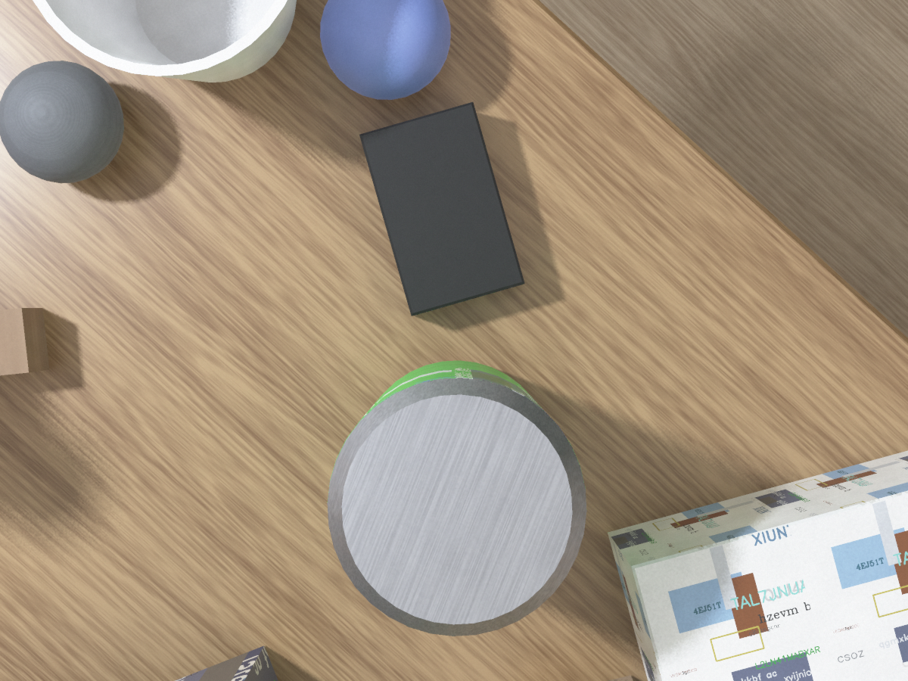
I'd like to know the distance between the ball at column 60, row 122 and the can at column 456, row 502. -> It's about 184 millimeters.
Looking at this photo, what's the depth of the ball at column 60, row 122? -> It's roughly 399 millimeters from the lens.
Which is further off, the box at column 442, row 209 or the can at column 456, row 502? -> Probably the box.
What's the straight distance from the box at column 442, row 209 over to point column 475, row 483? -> ~128 millimeters
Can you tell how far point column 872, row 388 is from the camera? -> Around 440 millimeters.
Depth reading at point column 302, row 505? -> About 440 millimeters.
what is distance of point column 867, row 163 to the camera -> It's roughly 1344 millimeters from the lens.
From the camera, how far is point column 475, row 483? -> 318 millimeters from the camera.
